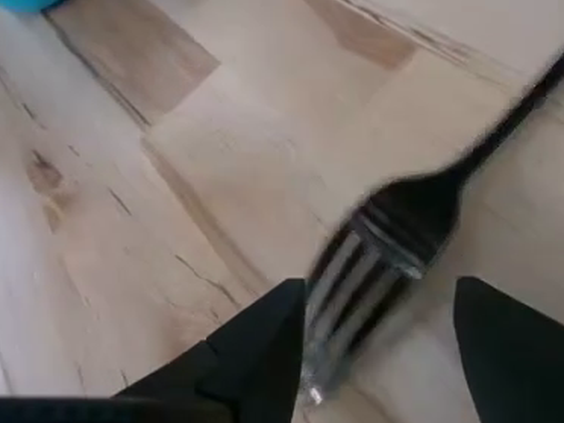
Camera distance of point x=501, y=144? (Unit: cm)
11.7
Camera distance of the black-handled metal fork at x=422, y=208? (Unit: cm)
10.9
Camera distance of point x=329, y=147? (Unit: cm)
14.3
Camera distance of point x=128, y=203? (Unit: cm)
17.5
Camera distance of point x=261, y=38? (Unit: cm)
18.1
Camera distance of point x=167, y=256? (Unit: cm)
15.5
